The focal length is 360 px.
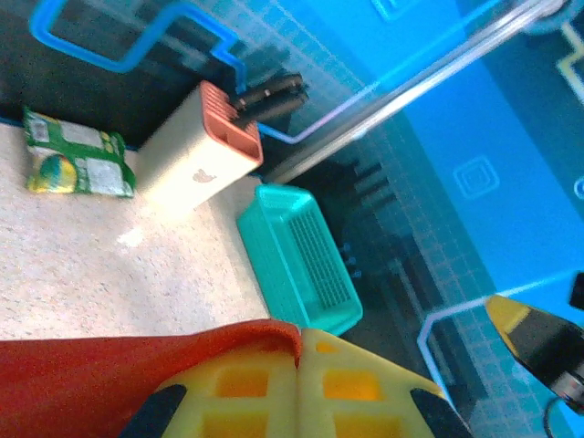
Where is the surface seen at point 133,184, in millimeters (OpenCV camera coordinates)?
(-276, -59, 617)

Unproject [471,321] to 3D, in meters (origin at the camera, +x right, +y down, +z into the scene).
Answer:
(0.387, 0.223, 0.761)

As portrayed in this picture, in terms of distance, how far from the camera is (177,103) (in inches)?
24.92

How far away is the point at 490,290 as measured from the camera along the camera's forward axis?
742 millimetres

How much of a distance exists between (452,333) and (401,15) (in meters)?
0.66

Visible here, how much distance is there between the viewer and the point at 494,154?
0.74 meters

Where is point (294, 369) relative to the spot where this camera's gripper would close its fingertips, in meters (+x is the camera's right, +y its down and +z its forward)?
(-0.001, -0.005, -0.024)

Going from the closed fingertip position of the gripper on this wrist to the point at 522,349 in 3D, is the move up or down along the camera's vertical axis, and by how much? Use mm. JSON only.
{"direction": "down", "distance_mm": 100}

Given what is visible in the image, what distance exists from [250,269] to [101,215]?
0.33 metres

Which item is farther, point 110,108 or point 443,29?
point 443,29

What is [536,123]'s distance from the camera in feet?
2.29

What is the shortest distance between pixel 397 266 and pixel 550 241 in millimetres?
312

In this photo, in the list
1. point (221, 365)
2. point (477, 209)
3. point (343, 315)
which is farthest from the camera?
point (343, 315)

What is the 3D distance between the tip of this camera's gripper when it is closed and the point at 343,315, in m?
0.81

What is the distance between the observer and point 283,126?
831 mm

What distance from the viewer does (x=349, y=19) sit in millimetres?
597

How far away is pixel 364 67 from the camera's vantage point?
2.406 ft

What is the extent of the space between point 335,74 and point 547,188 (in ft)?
1.55

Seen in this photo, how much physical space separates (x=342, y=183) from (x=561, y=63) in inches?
20.16

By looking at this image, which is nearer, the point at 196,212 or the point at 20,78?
the point at 20,78

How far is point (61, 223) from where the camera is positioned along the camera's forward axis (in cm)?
50.4

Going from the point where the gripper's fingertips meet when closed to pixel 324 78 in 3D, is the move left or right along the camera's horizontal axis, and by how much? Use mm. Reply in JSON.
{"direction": "right", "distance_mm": 65}

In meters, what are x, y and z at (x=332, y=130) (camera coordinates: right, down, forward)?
(0.104, -0.225, 0.913)

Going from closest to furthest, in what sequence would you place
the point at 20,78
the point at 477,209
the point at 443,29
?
the point at 20,78, the point at 443,29, the point at 477,209

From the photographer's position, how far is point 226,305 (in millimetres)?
684

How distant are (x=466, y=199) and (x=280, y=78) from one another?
477 mm

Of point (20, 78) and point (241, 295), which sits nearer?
point (20, 78)
